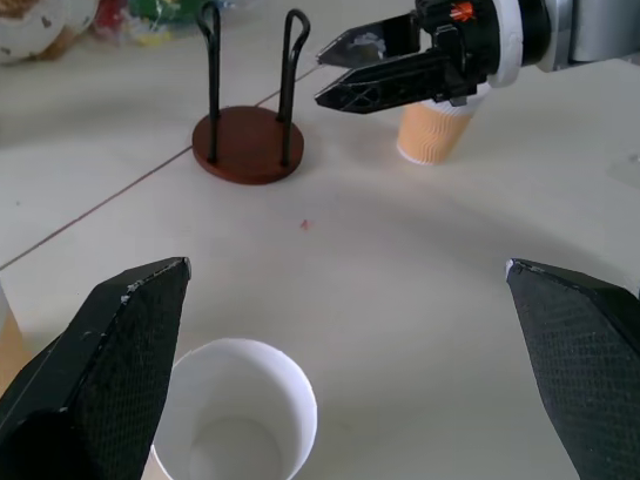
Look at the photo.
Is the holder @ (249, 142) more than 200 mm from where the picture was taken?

yep

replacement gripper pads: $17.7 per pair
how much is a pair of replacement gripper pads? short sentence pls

A pair of replacement gripper pads costs $17.7.

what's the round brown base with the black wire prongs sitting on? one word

Table

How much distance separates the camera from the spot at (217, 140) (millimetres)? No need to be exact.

407 mm

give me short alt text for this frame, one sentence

A wrist-camera view of paper cups and a wire holder with a round brown base on a pale table, with a second robot gripper at the top right.

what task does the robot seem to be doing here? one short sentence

It looks like a two-arm robot is handling paper cups, perhaps to put them in the holder.

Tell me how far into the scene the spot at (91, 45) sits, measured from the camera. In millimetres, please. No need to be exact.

476 mm

